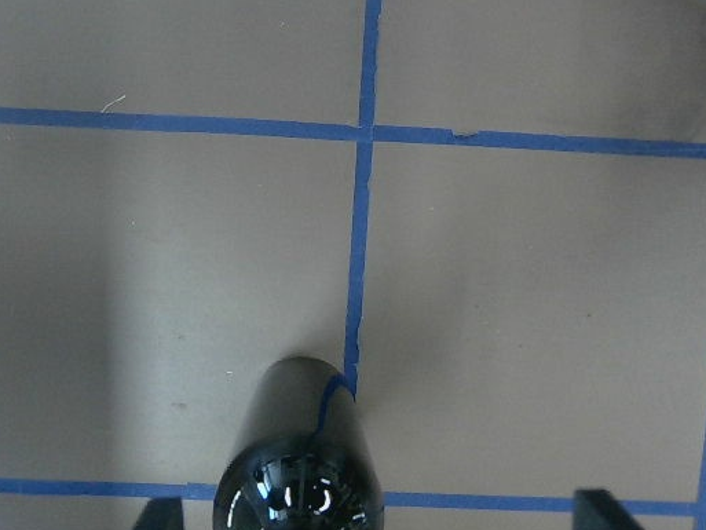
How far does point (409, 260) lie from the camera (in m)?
0.411

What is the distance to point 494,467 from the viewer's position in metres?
0.428

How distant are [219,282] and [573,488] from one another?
0.271 m

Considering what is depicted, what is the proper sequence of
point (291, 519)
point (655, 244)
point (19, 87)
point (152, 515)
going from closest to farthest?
point (152, 515) → point (291, 519) → point (19, 87) → point (655, 244)

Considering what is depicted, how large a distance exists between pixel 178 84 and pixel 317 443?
0.244m

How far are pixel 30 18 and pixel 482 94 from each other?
28.1 cm

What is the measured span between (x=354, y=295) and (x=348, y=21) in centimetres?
17.0

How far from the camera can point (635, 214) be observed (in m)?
0.418

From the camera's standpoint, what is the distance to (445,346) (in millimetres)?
418

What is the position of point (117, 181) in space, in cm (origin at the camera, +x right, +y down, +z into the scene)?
(-14.7, -5.2, 39.5)

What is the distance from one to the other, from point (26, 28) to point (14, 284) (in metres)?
0.158

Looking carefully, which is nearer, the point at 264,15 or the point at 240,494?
the point at 240,494

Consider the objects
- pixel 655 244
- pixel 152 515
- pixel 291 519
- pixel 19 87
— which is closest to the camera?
pixel 152 515

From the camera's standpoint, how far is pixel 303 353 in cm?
41.3

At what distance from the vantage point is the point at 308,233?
0.406 metres

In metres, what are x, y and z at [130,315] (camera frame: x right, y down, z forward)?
(-0.142, 0.033, 0.403)

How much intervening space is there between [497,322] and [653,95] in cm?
17.3

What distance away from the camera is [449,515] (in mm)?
429

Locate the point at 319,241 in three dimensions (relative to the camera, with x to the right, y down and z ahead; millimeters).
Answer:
(-21, -15, 407)

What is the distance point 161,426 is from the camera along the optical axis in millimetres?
411

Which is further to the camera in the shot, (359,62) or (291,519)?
(359,62)

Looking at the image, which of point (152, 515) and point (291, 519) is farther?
point (291, 519)

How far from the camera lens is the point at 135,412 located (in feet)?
1.341
